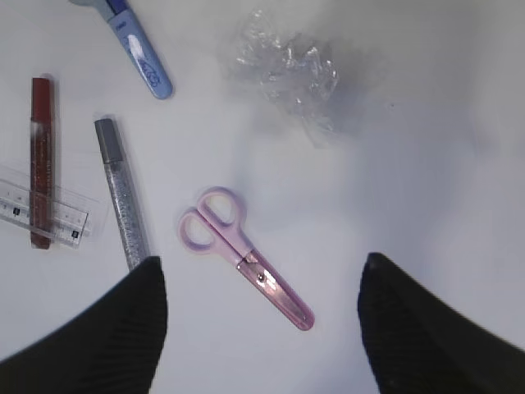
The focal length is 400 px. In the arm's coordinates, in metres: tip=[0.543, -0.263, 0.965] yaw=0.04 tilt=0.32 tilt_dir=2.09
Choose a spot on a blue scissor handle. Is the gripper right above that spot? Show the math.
Blue scissor handle: pixel (126, 26)
Where the gripper would land: (292, 184)
Gap right in the image ≈ -0.121 m
Gap up in the image ≈ 0.113 m
Image right, in the arm's axes = (cos(yaw), sin(yaw)) = (cos(0.04), sin(0.04)) = (0.999, 0.040)
Image up, in the arm's axes = (-sin(yaw), cos(yaw)) = (-0.040, 0.999)
Move = gap right * image right + gap up * image up = -0.121 * (0.999, 0.040) + 0.113 * (-0.040, 0.999) = (-0.125, 0.108) m
Goal = tip + move = (0.543, -0.263) + (-0.125, 0.108) = (0.418, -0.155) m
Distance to move = sqrt((-0.125)^2 + 0.108^2) = 0.165 m
Lined up (within 0.02 m)? 0.165 >= 0.02, so no
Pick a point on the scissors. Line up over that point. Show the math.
Scissors: pixel (230, 244)
Where the gripper would land: (292, 184)
Gap right in the image ≈ -0.045 m
Gap up in the image ≈ -0.044 m
Image right, in the arm's axes = (cos(yaw), sin(yaw)) = (cos(0.04), sin(0.04)) = (0.999, 0.040)
Image up, in the arm's axes = (-sin(yaw), cos(yaw)) = (-0.040, 0.999)
Move = gap right * image right + gap up * image up = -0.045 * (0.999, 0.040) + (-0.044) * (-0.040, 0.999) = (-0.043, -0.046) m
Goal = tip + move = (0.543, -0.263) + (-0.043, -0.046) = (0.500, -0.309) m
Distance to move = sqrt((-0.043)^2 + (-0.046)^2) = 0.063 m
Lined up to begin with (within 0.02 m)? 0.063 >= 0.02, so no
